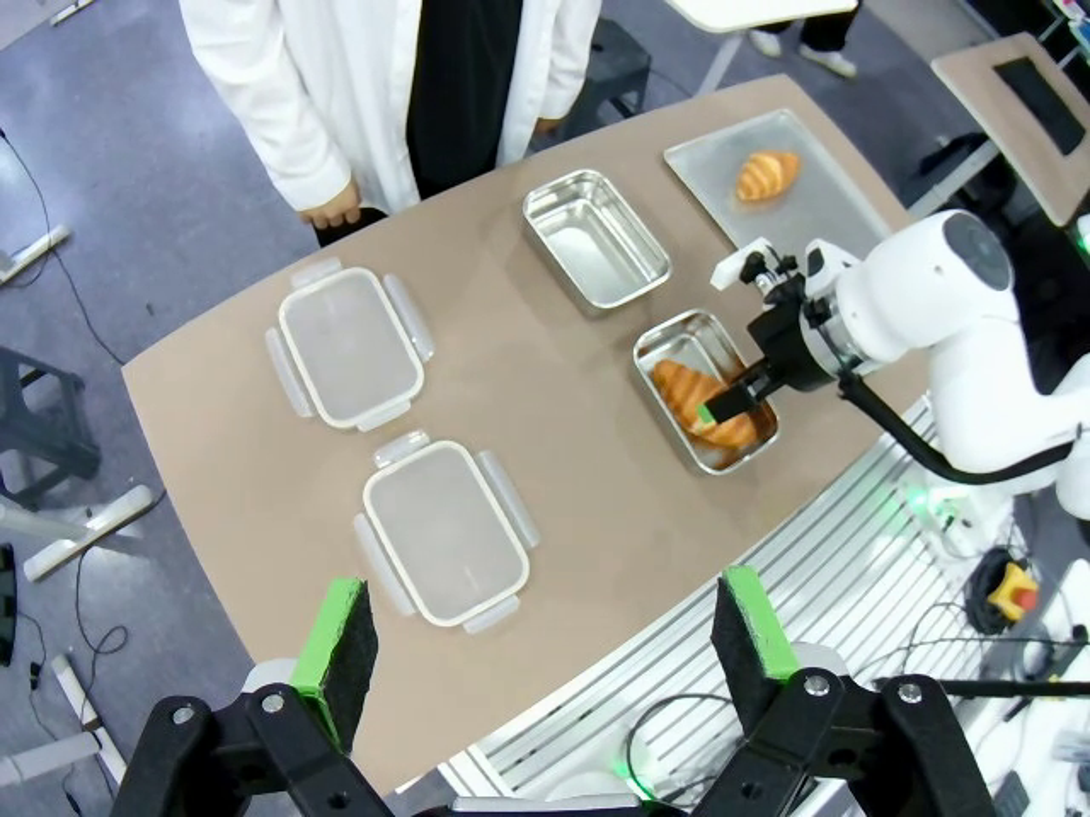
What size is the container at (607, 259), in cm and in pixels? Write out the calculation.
True size ≈ 18.4 cm
Opposite edges: (555, 180), (633, 298)
Apparent size = √((633 - 555)² + (298 - 180)²) = 141 px
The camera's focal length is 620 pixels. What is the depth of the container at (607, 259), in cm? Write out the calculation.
Distance from the camera = focal length · true size / apparent size = 620 · 18.4 / 141 = 80.9 cm
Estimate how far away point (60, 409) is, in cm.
144.4
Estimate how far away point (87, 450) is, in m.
1.37
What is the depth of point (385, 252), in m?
0.74
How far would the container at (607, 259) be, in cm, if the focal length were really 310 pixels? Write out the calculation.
Distance from the camera = focal length · true size / apparent size = 310 · 18.4 / 141 = 40.5 cm
